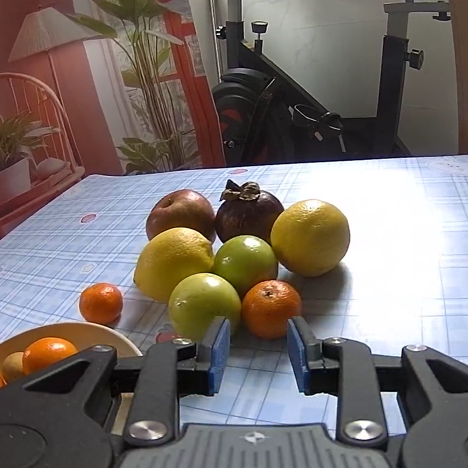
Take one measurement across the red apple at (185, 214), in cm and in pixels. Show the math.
Actual size ~ 5.7 cm
Endpoints: (149, 213), (214, 215)
Apparent size = sqrt((214 - 149)**2 + (215 - 213)**2) = 65 px
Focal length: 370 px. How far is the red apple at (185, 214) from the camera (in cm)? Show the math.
Distance = focal length * actual size / apparent size = 370 * 5.7 / 65 = 32.4 cm
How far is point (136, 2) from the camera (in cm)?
90.1
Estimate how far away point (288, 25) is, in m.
1.249
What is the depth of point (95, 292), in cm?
26.8
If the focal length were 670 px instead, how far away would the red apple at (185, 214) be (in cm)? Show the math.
Distance = focal length * actual size / apparent size = 670 * 5.7 / 65 = 58.8 cm
